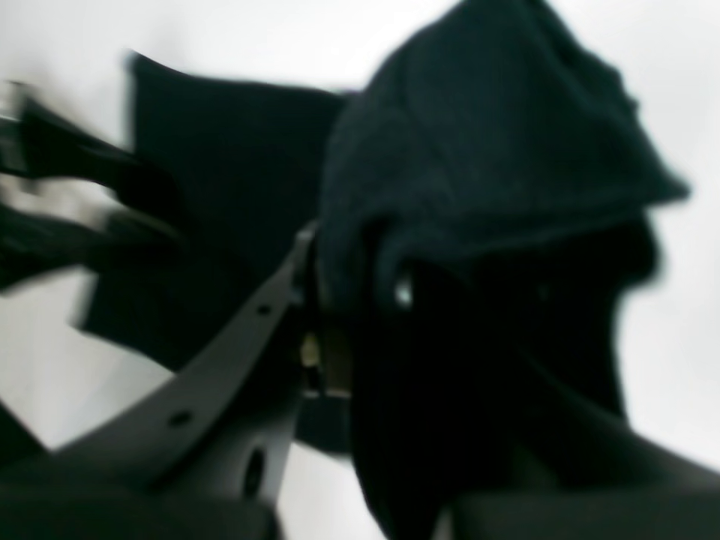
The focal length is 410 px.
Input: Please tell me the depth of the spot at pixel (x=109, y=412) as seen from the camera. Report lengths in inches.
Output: Approx. 11.1 inches.
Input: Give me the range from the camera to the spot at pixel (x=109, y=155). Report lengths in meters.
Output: Approx. 0.265 meters.
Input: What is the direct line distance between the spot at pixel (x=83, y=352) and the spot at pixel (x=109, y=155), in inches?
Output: Approx. 5.6 inches.
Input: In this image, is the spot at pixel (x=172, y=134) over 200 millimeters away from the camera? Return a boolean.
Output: True
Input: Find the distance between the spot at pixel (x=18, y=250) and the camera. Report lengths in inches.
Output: Approx. 9.5 inches.
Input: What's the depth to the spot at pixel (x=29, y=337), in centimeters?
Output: Approx. 31.4 centimeters.
